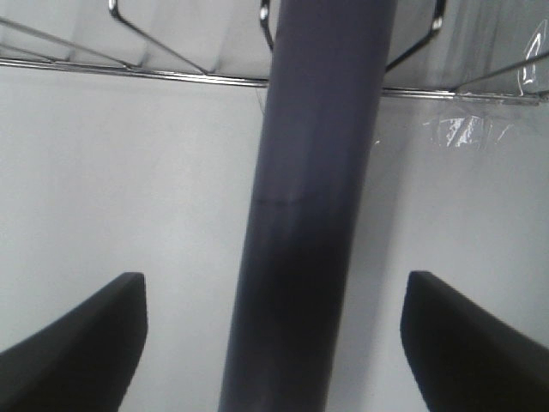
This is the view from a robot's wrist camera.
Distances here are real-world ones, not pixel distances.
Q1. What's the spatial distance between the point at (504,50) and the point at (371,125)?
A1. ~11.9 cm.

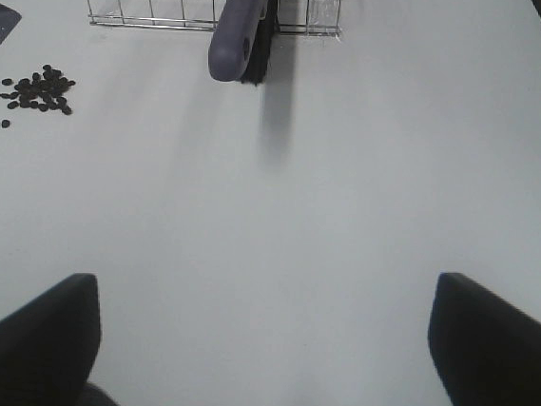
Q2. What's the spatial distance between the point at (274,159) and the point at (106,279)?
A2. ~18.0 cm.

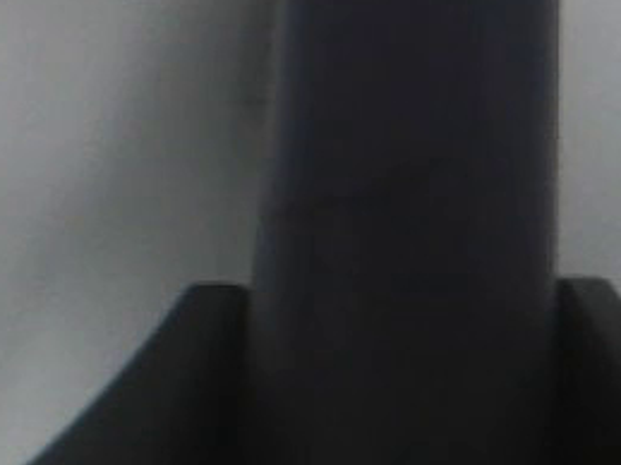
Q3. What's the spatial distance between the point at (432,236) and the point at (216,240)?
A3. ~10.0 cm.

